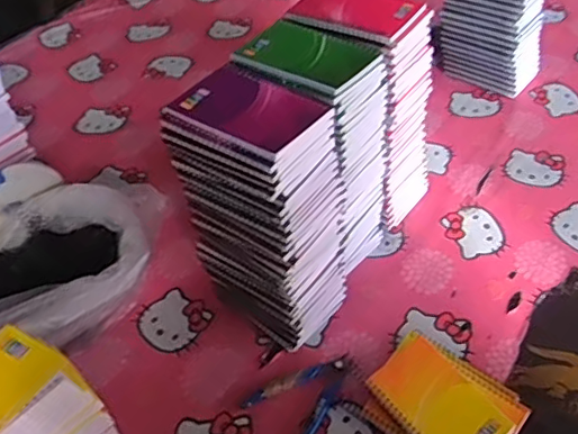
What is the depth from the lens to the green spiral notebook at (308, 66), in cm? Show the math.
Opposite edges: (244, 45), (381, 84)
Real span across the view ≈ 14.0 cm
Apparent span = sqrt((381 - 244)^2 + (84 - 45)^2) = 142 px
Focal length ≈ 640 px
Depth = focal length * real span / apparent span = 640 * 14.0 / 142 = 63.1 cm
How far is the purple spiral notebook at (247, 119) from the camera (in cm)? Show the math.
Opposite edges: (193, 86), (329, 134)
Real span across the view ≈ 12.8 cm
Apparent span = sqrt((329 - 193)^2 + (134 - 86)^2) = 144 px
Depth = focal length * real span / apparent span = 640 * 12.8 / 144 = 56.9 cm
